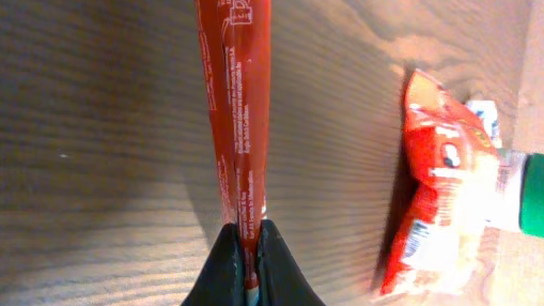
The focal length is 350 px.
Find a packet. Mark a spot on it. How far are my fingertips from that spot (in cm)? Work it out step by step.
Where the fingertips would meet: at (240, 253), depth ≈ 9.5 cm
Packet: at (450, 149), depth ≈ 22.9 cm
Forward = object depth − fingertip depth = 22.9 − 9.5 = 13.4 cm
Right of the fingertips ≈ 13.9 cm
Down from the fingertips ≈ -1.9 cm
Total distance = √(forward² + right² + down²) = √(13.4² + 13.9² + (-1.9)²) = 19.4 cm
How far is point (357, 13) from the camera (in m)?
0.194
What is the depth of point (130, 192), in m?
0.110
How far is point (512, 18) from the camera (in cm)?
47.7
